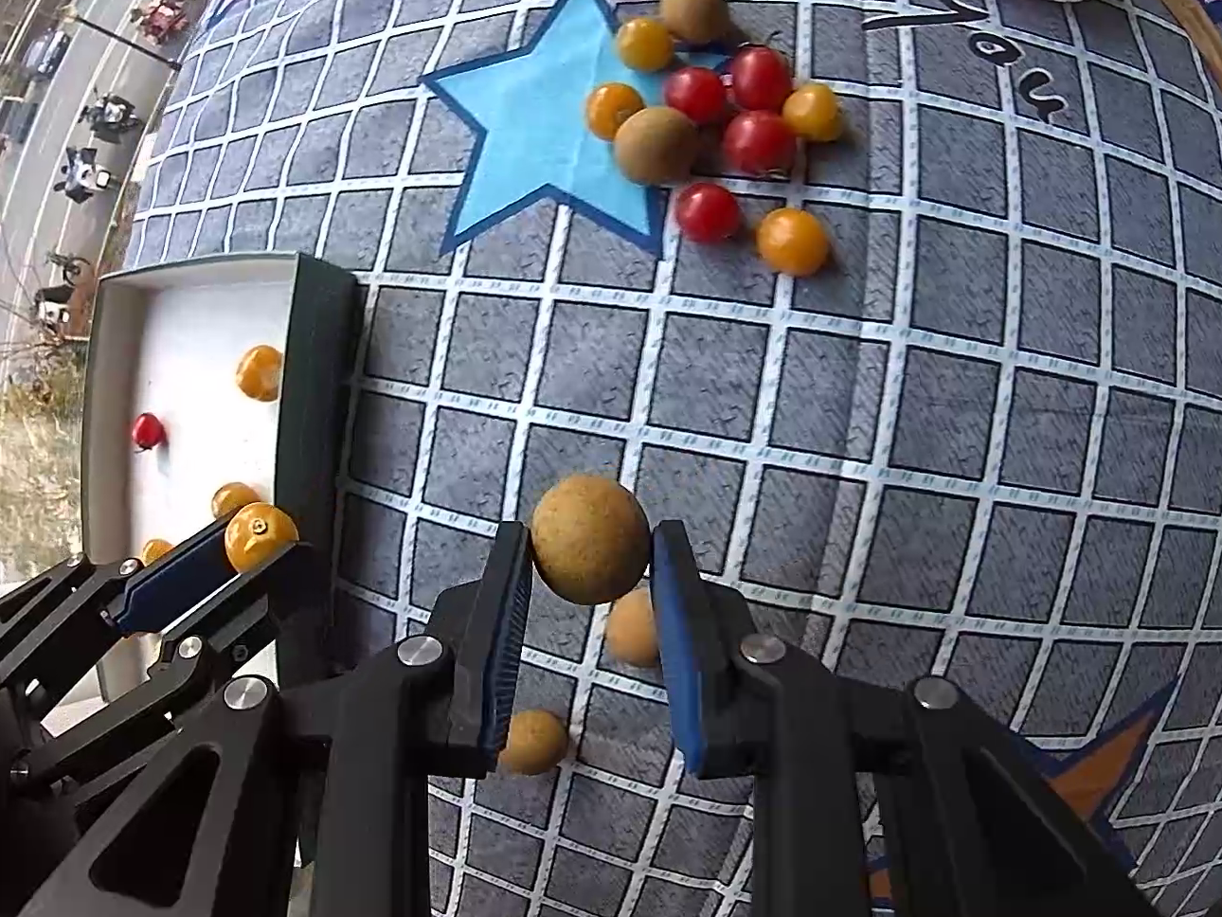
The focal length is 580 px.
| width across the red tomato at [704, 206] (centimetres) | 2.1 |
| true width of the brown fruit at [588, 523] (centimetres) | 2.5 |
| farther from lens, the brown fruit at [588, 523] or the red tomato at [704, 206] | red tomato |
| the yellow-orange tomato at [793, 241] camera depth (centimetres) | 16.2 |
